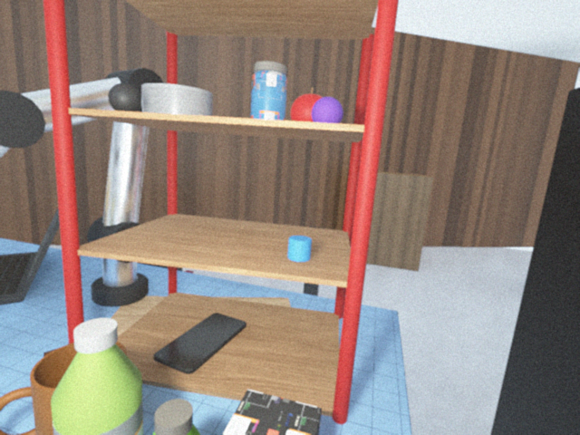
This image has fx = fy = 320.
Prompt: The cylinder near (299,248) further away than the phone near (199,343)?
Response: Nope.

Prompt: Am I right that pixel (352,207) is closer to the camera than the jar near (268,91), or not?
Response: Nope.

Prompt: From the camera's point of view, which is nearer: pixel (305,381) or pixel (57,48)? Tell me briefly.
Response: Looks like pixel (57,48).

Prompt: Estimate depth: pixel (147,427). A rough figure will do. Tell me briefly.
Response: That's 38 cm.

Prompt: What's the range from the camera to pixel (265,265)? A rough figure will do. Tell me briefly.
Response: 41 cm.

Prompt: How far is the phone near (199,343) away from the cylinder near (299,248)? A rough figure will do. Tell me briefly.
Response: They're about 25 cm apart.

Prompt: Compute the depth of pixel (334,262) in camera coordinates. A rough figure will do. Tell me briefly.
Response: 44 cm.

